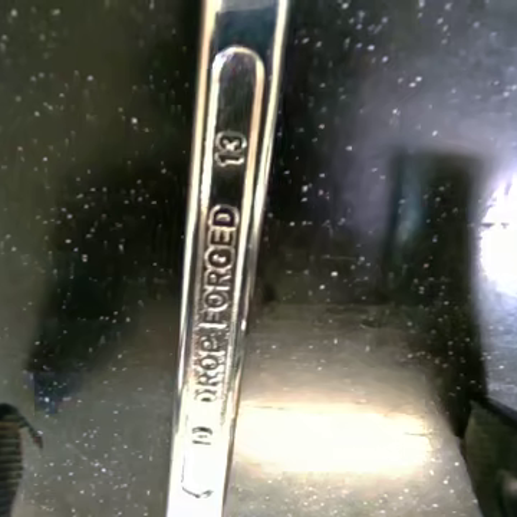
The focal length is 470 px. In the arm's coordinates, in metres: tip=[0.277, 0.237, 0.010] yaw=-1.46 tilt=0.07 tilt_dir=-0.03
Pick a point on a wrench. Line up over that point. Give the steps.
Wrench: at (220, 273)
Going straight down, the gripper lands at: (232, 432)
Offset right in the picture ≈ -0.002 m
Offset up in the picture ≈ 0.037 m
Picture right, in the arm's axes = (cos(yaw), sin(yaw)) = (cos(-1.46), sin(-1.46)) = (0.111, -0.994)
Picture up, in the arm's axes = (-sin(yaw), cos(yaw)) = (0.994, 0.111)
Move = offset right × picture right + offset up × picture up = -0.002 × (0.111, -0.994) + 0.037 × (0.994, 0.111) = (0.037, 0.006) m
Target = tip + move = (0.277, 0.237) + (0.037, 0.006) = (0.314, 0.243) m
Length of the move = √(0.037² + 0.006²) = 0.037 m
Lined up already (within 0.02 m)? 0.037 ≥ 0.02, so no
